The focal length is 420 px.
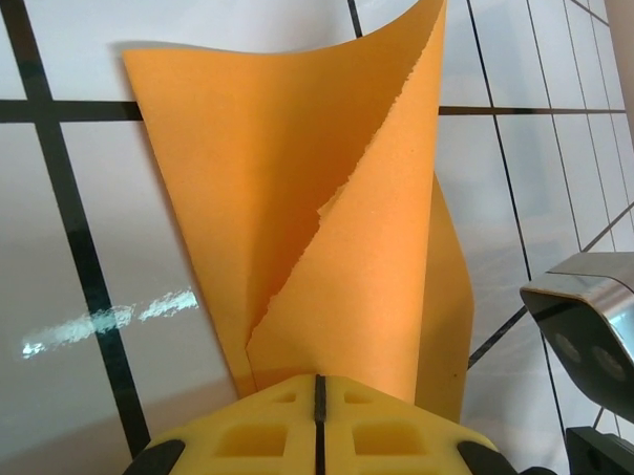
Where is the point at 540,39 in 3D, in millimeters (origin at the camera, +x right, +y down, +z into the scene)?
(153, -136, 286)

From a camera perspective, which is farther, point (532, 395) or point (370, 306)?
point (532, 395)

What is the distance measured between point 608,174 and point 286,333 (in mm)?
405

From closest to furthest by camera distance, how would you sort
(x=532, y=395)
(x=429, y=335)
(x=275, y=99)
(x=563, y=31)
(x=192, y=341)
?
(x=192, y=341), (x=275, y=99), (x=429, y=335), (x=532, y=395), (x=563, y=31)

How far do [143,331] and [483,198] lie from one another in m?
0.159

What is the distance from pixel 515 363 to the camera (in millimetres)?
191

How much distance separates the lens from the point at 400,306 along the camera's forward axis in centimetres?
10.0

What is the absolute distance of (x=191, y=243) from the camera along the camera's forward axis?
0.088 m

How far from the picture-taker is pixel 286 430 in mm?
68

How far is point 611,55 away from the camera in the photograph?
46.6 centimetres

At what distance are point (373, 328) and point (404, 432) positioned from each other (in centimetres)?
2.9

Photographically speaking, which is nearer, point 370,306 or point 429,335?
point 370,306

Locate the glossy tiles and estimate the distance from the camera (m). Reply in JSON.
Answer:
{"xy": [108, 323], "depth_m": 0.075}

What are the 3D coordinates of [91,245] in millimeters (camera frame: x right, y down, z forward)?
(-41, 2, 75)

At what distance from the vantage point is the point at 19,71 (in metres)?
0.071

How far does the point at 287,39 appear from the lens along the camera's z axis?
0.383 feet

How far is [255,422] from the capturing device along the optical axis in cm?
7.0

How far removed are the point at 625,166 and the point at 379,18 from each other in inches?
16.60
